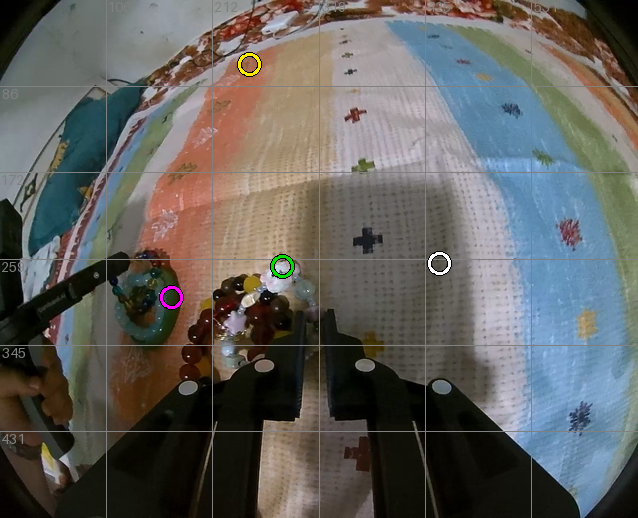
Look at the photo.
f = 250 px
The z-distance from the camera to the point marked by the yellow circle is 320 mm.
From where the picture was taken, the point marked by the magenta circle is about 164 mm away.
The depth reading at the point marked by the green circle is 137 mm.
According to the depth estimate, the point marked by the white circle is 113 mm from the camera.
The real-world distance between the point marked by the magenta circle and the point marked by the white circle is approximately 183 mm.
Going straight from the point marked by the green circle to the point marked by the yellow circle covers 410 mm.
